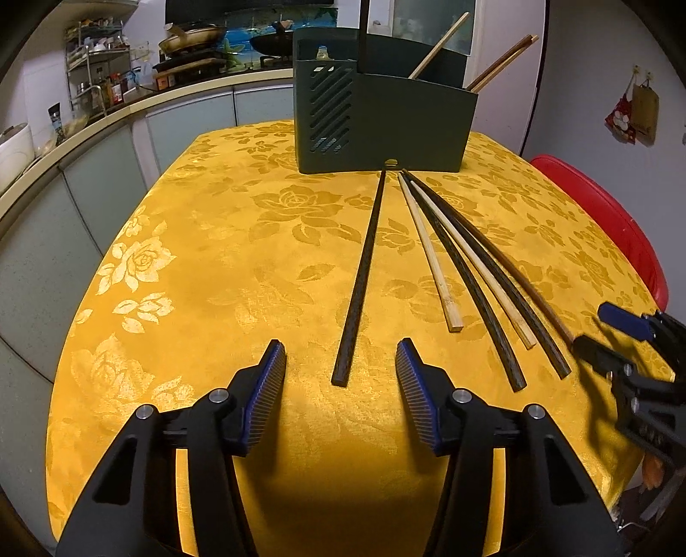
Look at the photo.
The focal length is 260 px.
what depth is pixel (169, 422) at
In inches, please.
2.4 in
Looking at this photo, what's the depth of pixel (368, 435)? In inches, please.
4.0 in
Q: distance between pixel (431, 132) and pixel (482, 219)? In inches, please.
4.7 in
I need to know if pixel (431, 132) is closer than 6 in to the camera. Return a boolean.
false
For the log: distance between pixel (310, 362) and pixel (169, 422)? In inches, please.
3.0 in
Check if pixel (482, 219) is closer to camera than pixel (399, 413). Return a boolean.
false
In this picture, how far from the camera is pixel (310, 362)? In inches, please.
5.0 in
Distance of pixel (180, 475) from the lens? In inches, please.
3.1 in
